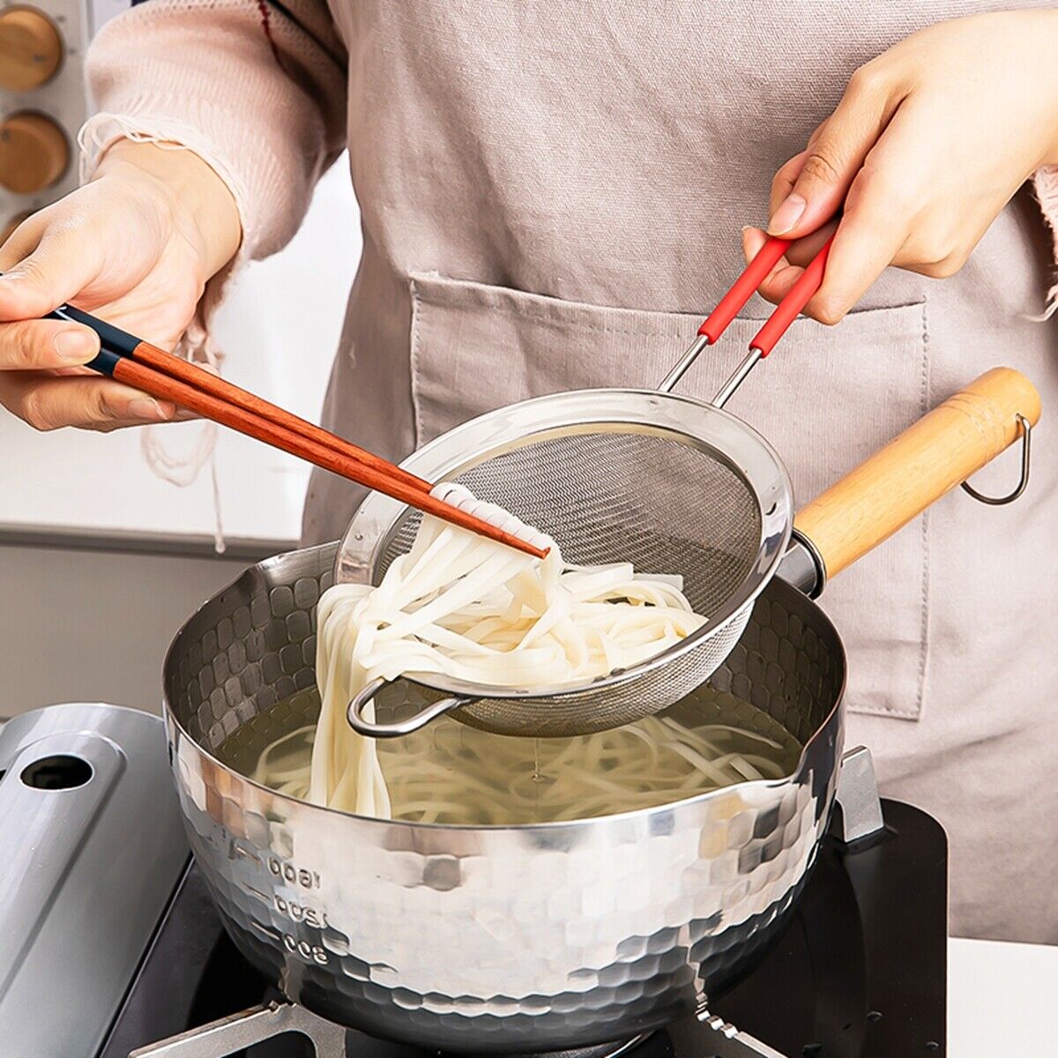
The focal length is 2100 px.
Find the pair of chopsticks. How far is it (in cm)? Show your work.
Position in the image: (265, 423)
Opposite edges: (46, 317), (545, 555)
Apparent size = sqrt((545 - 46)**2 + (555 - 317)**2) = 553 px
Actual size ~ 16.8 cm
Depth = focal length * actual size / apparent size = 2100 * 16.8 / 553 = 63.8 cm
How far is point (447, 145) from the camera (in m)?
0.835
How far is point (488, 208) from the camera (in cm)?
84.2
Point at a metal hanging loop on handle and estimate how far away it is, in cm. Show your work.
Position in the image: (397, 725)
Opposite edges: (346, 715), (477, 699)
Apparent size = sqrt((477 - 346)**2 + (715 - 699)**2) = 132 px
Actual size ~ 3.7 cm
Depth = focal length * actual size / apparent size = 2100 * 3.7 / 132 = 58.9 cm
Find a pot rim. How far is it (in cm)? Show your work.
Position in the image: (554, 823)
Opposite edges: (173, 744), (818, 739)
Apparent size = sqrt((818 - 173)**2 + (744 - 739)**2) = 645 px
Actual size ~ 17.8 cm
Depth = focal length * actual size / apparent size = 2100 * 17.8 / 645 = 58.0 cm
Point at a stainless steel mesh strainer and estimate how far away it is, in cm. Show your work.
Position in the image: (602, 517)
Opposite edges: (351, 704), (779, 462)
Apparent size = sqrt((779 - 351)**2 + (704 - 462)**2) = 492 px
Actual size ~ 16.9 cm
Depth = focal length * actual size / apparent size = 2100 * 16.9 / 492 = 72.1 cm
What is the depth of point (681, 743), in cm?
72.1
